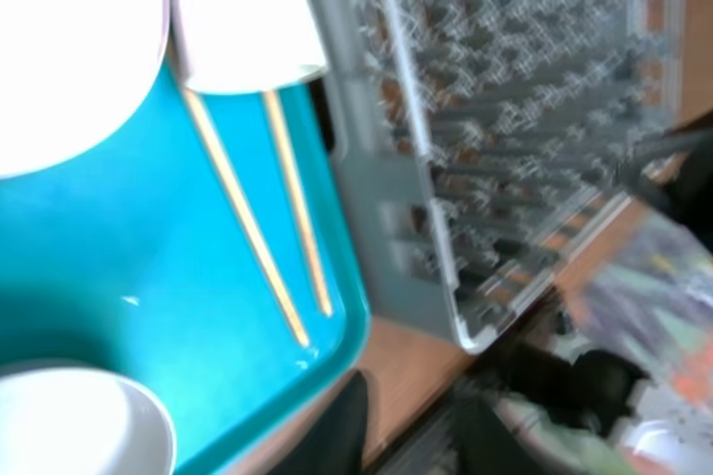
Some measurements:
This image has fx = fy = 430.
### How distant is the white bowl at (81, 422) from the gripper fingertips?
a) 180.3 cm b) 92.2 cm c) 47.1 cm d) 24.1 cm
d) 24.1 cm

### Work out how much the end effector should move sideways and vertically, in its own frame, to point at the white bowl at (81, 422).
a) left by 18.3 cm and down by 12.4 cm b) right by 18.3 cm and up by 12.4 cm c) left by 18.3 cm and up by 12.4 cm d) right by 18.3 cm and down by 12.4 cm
a) left by 18.3 cm and down by 12.4 cm

